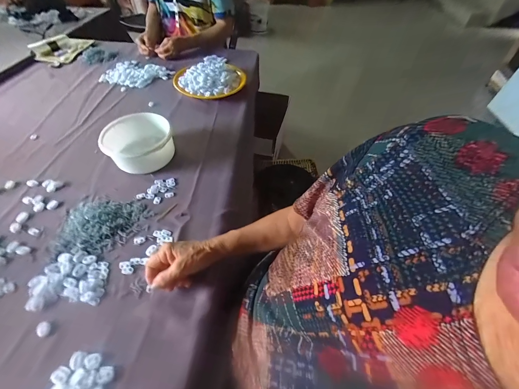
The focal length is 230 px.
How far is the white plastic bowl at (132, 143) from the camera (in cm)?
58.1
